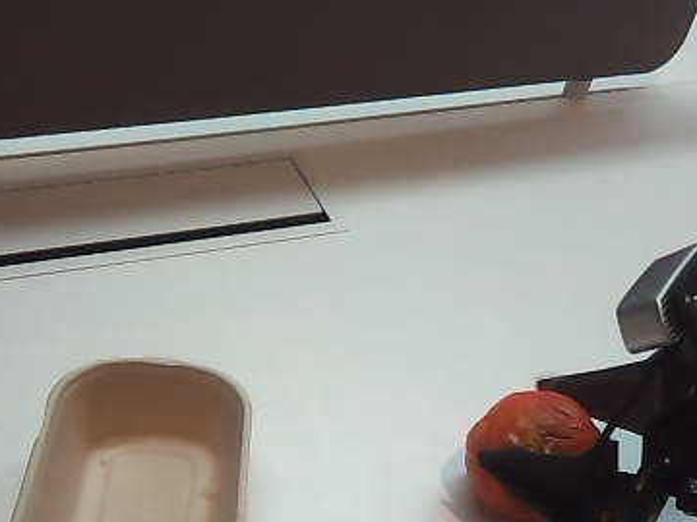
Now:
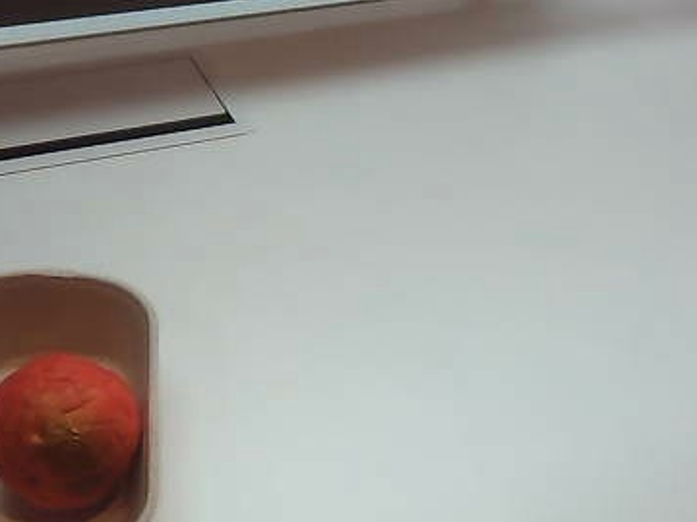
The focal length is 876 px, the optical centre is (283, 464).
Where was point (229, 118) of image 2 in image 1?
[325, 217]
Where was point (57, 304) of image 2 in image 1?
[155, 389]
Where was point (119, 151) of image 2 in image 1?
[220, 246]
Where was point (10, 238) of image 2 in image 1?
[115, 324]
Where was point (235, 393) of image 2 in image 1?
[319, 481]
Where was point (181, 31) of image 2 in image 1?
[283, 135]
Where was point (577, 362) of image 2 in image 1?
hidden
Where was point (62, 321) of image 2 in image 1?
[159, 405]
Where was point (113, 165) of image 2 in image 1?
[214, 258]
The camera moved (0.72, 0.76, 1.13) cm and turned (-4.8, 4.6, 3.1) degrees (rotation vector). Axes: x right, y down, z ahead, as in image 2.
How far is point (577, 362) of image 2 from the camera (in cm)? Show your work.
Match in image 1: hidden, so can't triangulate
Estimated depth ≈ 55.5 cm
